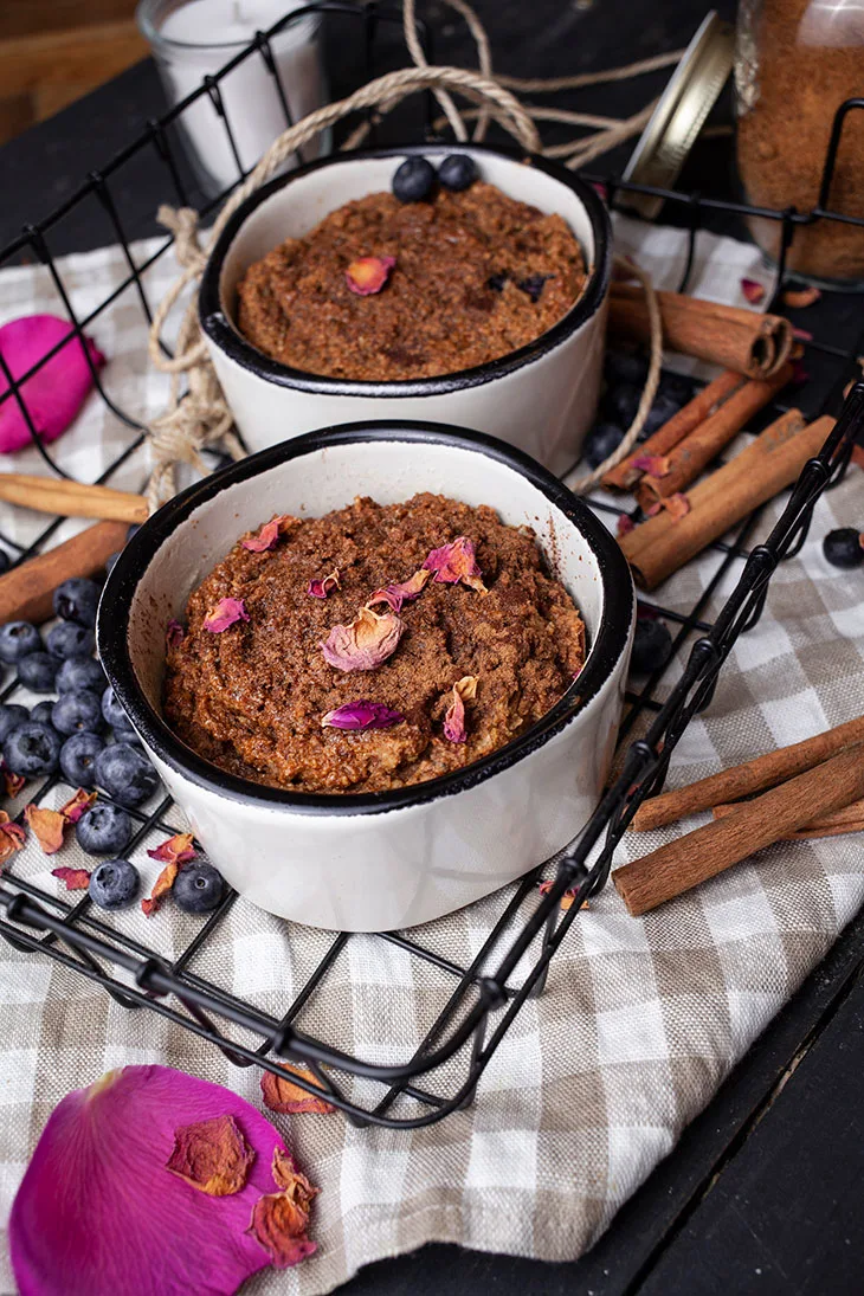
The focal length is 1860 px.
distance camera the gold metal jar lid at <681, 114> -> I'd estimate 0.521 m.
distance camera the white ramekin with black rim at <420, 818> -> I'd estimate 0.362 m.
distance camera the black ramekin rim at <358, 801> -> I'd estimate 0.360 m.
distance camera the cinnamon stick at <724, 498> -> I'd estimate 0.463 m.
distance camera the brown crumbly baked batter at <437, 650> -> I'd estimate 0.396 m.
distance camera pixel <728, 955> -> I'd estimate 0.386 m.
